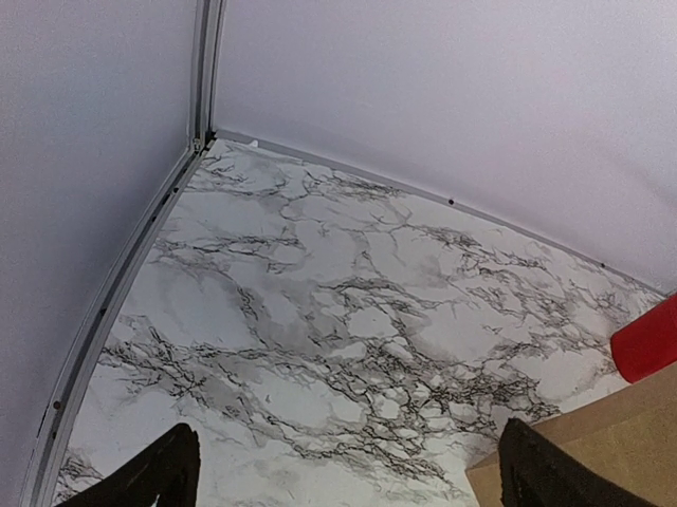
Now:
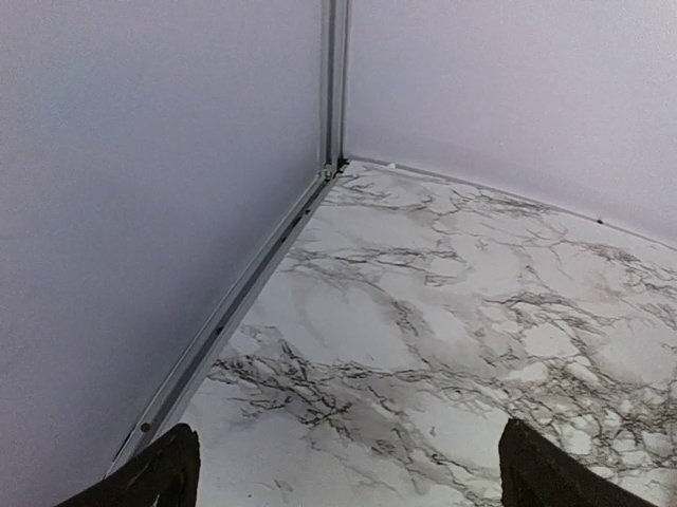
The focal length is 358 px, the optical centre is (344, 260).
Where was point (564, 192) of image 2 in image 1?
[417, 174]
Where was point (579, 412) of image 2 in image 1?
[391, 384]
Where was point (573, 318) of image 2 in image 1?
[398, 302]
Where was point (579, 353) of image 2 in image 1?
[397, 334]
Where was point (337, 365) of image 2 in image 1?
[194, 347]
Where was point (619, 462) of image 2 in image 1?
[424, 426]
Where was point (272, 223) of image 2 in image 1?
[142, 205]
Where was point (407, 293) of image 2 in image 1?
[251, 280]
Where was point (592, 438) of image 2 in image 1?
[401, 406]
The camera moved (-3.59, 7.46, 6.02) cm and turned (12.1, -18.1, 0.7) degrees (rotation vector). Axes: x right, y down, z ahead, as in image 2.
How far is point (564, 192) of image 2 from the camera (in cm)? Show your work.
Same point in image 1: (417, 174)
Lens distortion: too large to triangulate
Depth by eye ≈ 46.3 cm
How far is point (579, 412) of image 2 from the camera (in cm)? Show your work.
Same point in image 1: (391, 384)
Lens distortion: too large to triangulate
Depth by eye ≈ 22.9 cm
